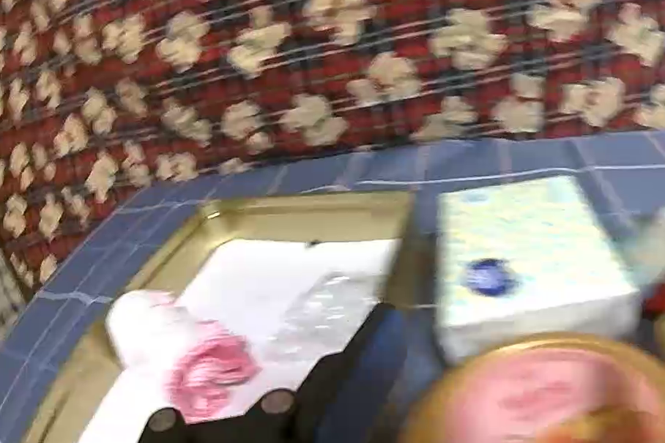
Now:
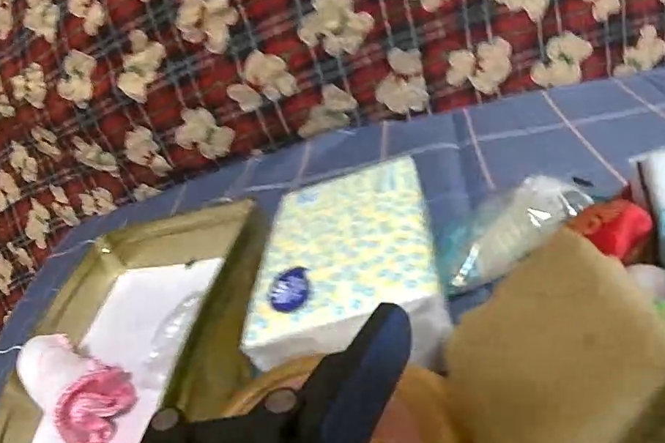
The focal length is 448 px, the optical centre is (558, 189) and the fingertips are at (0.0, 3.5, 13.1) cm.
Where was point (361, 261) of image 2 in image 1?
[560, 260]
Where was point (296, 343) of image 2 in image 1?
[494, 326]
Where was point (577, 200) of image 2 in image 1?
out of view
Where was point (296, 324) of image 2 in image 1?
[499, 309]
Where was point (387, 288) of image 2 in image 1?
[595, 284]
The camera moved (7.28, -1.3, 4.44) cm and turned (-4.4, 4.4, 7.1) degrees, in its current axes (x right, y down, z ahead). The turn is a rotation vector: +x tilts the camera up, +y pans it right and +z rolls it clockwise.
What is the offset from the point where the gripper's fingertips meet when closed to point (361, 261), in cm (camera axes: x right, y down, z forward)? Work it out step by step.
In image 1: (560, 260)
Lens distortion: too large to triangulate
Depth by eye ~ 18.1 cm
Right of the camera ~ -8.6 cm
Down from the camera ~ 3.2 cm
Offset = (right, down, depth) - fingertips = (-8.6, 3.2, 18.1) - (0.0, 3.5, 13.1) = (-8.6, -0.3, 5.0) cm
Between the fingers? no
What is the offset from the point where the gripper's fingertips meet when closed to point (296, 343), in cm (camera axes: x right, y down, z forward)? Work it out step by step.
In image 1: (494, 326)
Lens distortion: too large to triangulate
Depth by eye ~ 15.3 cm
Right of the camera ~ -10.7 cm
Down from the camera ~ 6.3 cm
Offset = (right, down, depth) - fingertips = (-10.7, 6.3, 15.3) - (0.0, 3.5, 13.1) = (-10.7, 2.8, 2.2) cm
Between the fingers? no
